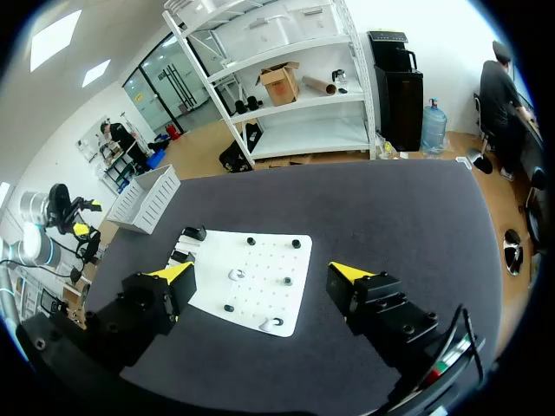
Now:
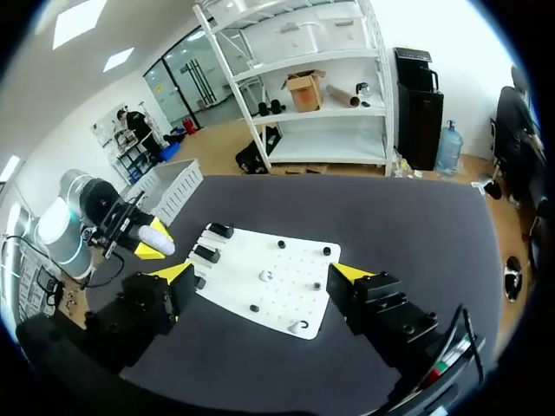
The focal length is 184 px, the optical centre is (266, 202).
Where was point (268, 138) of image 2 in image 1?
[249, 135]
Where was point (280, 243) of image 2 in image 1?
[249, 239]
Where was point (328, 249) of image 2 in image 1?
[297, 241]
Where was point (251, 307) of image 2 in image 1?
[226, 307]
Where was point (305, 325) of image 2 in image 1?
[279, 322]
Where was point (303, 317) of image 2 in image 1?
[277, 314]
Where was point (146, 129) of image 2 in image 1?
[130, 139]
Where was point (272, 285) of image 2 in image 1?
[244, 283]
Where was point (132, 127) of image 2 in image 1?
[116, 139]
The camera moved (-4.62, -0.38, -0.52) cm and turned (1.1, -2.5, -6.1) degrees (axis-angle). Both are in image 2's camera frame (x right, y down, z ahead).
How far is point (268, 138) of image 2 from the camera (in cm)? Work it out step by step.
Match in image 1: (249, 135)
Lens distortion: small
With the camera's turn undone = (249, 135) rotated by (-1.1, 2.5, 6.1) degrees = (264, 138)
Disparity in x = 264 − 268 = -4 px, too small to triangulate
Depth ≈ 187.6 cm
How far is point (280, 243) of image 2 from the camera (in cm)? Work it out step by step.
Match in image 1: (249, 239)
Lens distortion: small
With the camera's turn undone = (249, 239) rotated by (-1.1, 2.5, 6.1) degrees = (253, 241)
Disparity in x = 253 − 280 = -27 px
Pixels from centre = 253 − 266 = -13 px
Depth = (focal length × move right − pixels from centre × move ahead) / disparity = (184 × (-4.62) − (-13) × (-0.52)) / (-27) = (-850.08 − 6.76) / (-27) = -856.84 / (-27) = 31.7 cm
